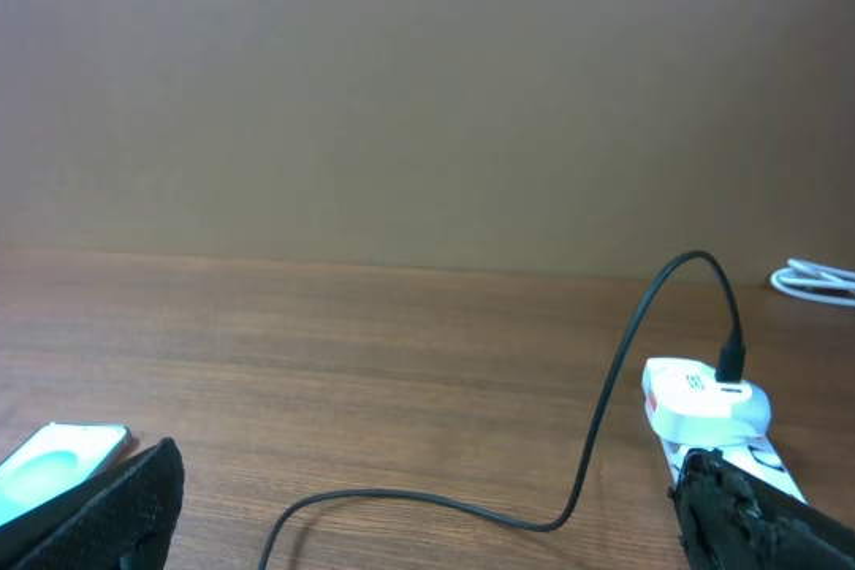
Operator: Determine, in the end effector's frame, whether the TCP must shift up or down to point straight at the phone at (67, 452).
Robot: down
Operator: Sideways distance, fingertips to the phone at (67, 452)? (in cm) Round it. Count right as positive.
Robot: -25
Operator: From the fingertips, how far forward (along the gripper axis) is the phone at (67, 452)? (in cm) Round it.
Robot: 19
